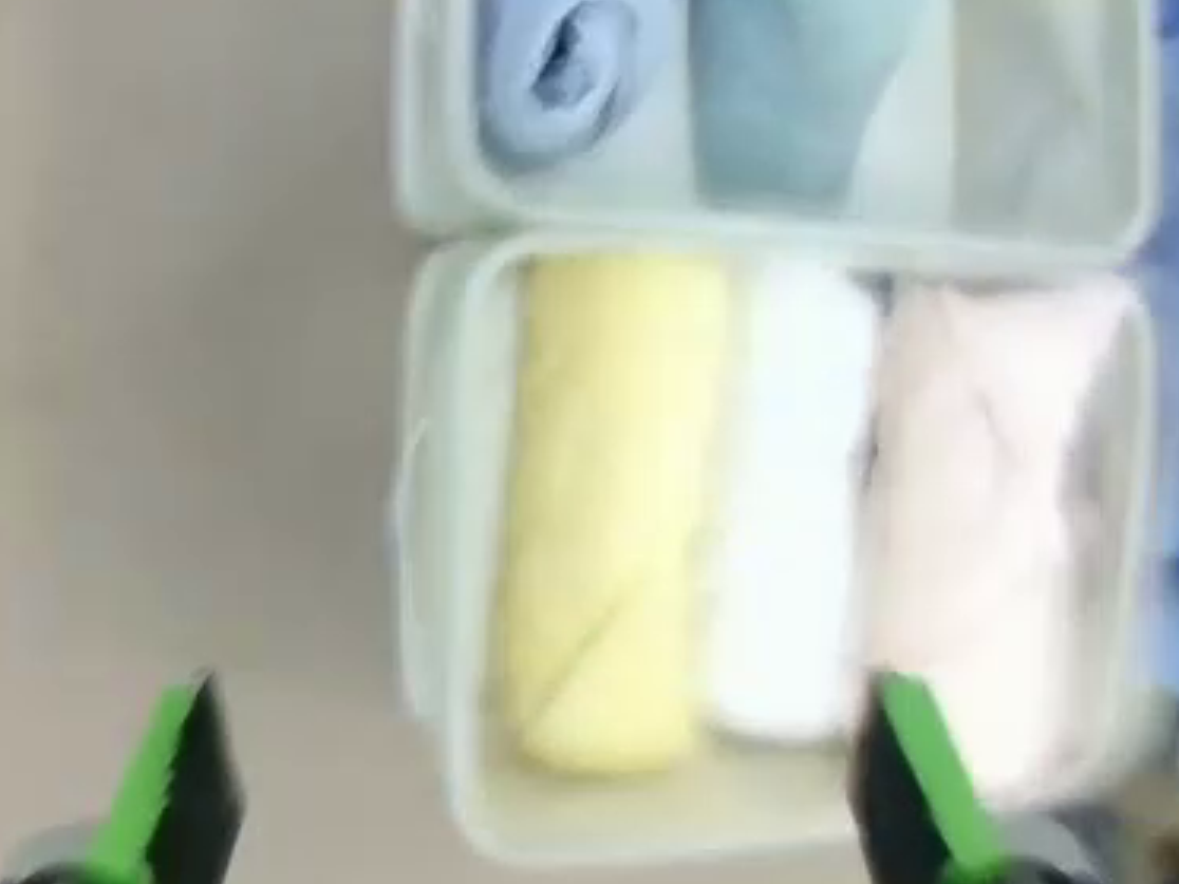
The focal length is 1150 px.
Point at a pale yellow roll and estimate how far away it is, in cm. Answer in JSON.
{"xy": [625, 334], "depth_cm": 43.1}
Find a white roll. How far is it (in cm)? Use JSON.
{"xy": [787, 597], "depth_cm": 45.4}
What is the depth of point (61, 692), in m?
0.478
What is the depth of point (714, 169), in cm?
50.2
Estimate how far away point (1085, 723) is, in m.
0.437
